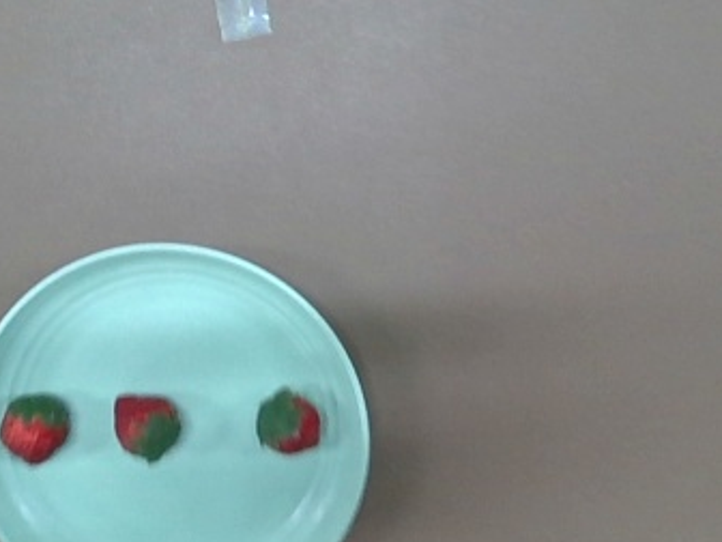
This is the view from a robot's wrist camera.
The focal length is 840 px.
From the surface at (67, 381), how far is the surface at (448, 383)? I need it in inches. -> 7.7 in
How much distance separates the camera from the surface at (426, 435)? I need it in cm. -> 43.5 cm
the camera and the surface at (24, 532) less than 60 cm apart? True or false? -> true
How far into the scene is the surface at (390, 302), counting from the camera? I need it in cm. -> 42.6 cm
